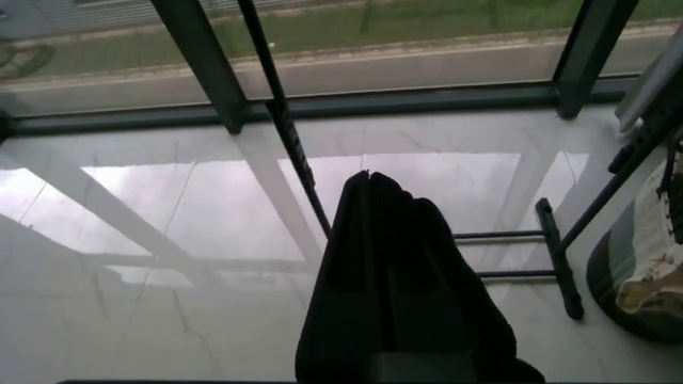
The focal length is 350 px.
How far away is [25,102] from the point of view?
1829 millimetres

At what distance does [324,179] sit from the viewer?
1.437 metres

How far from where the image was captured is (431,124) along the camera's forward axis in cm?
150.6

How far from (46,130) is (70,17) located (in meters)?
0.782

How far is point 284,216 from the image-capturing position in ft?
4.478

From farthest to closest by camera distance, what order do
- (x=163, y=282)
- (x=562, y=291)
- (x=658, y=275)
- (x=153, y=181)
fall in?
(x=153, y=181) > (x=163, y=282) > (x=562, y=291) > (x=658, y=275)

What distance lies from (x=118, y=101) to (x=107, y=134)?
190 mm

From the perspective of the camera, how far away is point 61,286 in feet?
4.254

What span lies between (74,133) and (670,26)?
2672 millimetres

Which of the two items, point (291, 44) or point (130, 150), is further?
point (130, 150)

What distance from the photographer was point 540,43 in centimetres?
132.9

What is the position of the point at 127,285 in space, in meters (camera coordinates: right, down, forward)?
(-0.772, 0.340, 1.275)

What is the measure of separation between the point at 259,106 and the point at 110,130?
0.839m

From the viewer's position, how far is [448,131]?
4.822 feet

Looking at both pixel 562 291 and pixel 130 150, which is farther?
pixel 130 150

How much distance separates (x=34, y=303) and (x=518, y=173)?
6.085ft

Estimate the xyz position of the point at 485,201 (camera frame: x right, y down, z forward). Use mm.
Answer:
(542, 29, 1271)

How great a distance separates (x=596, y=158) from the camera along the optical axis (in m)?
1.295

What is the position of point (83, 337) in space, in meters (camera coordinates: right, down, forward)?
(-0.853, 0.487, 1.163)

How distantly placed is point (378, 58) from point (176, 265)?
1.148 metres

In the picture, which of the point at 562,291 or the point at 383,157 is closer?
the point at 562,291

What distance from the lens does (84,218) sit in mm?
1495

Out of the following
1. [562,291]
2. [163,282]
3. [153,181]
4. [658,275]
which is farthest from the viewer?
[153,181]
